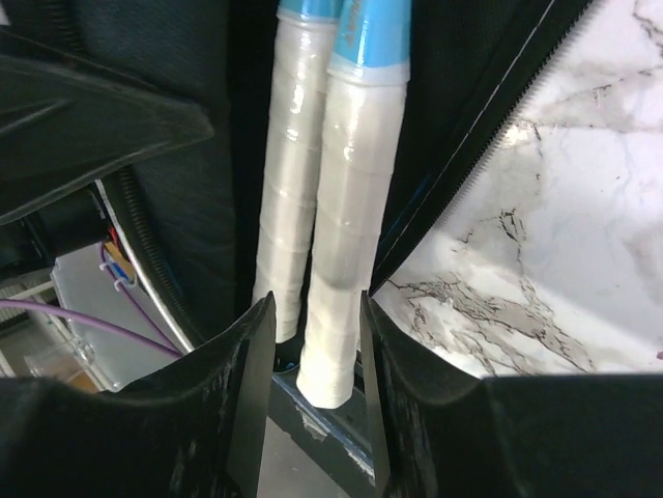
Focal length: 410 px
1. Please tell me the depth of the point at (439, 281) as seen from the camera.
8in.
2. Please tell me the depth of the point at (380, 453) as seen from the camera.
3in.
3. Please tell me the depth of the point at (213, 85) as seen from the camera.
5in.
